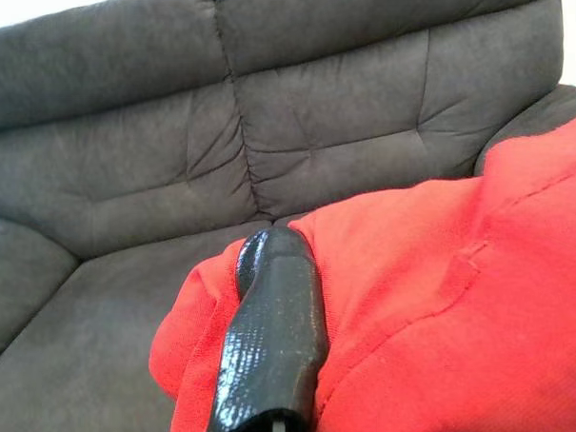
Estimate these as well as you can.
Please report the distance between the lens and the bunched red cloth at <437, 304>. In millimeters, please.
Roughly 59 mm.
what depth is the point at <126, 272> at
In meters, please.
Looks like 0.797 m.
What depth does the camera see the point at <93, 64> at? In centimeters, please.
81.1 cm, roughly.
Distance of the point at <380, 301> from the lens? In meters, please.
The depth is 0.064 m.
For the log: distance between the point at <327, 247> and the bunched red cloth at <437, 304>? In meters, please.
Straight line: 0.032 m.
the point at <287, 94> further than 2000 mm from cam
nope
